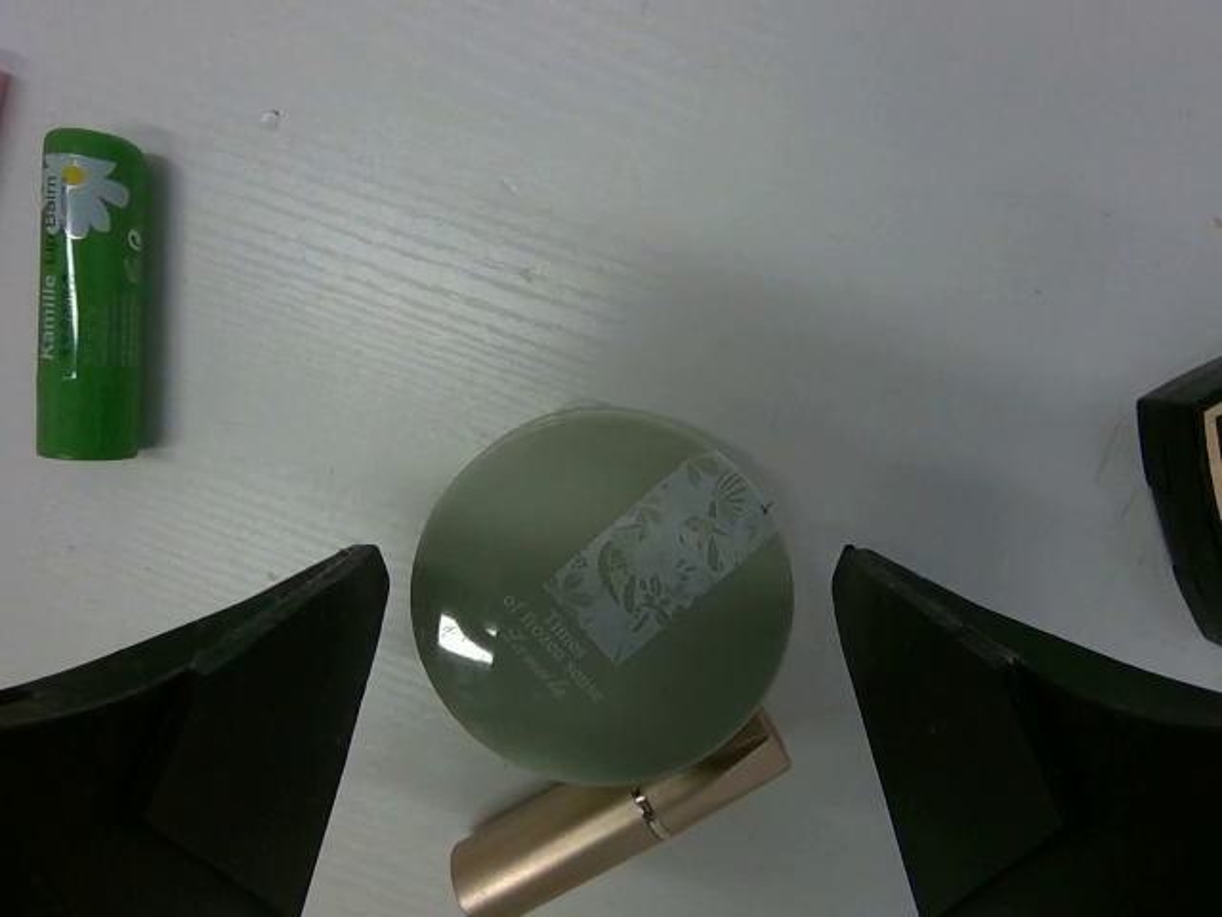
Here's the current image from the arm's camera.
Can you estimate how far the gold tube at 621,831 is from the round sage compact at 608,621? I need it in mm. The gold tube at 621,831 lies at a distance from the round sage compact at 608,621 of about 53 millimeters.
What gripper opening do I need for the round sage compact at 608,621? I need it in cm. The round sage compact at 608,621 has a width of 7.4 centimeters.
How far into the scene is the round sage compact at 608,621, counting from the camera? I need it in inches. The camera sees the round sage compact at 608,621 at a depth of 5.8 inches.
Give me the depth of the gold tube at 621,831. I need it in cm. The camera sees the gold tube at 621,831 at a depth of 16.4 centimeters.
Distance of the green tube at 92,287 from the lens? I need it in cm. From the lens, the green tube at 92,287 is about 15.3 centimeters away.
